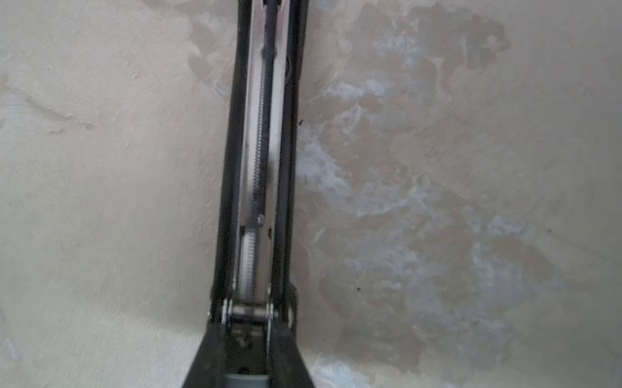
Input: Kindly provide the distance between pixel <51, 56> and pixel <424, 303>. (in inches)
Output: 7.1
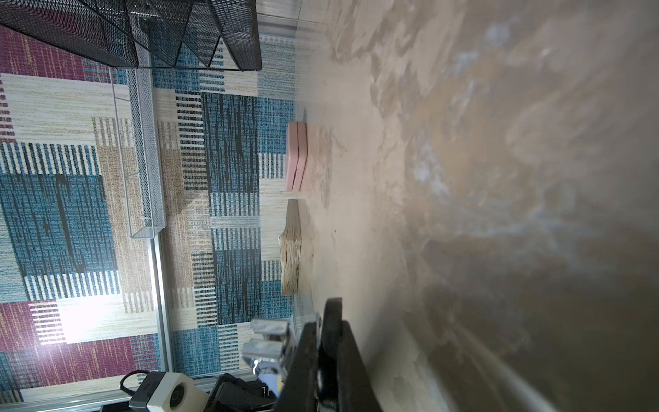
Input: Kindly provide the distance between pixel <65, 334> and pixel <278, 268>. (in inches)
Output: 24.7
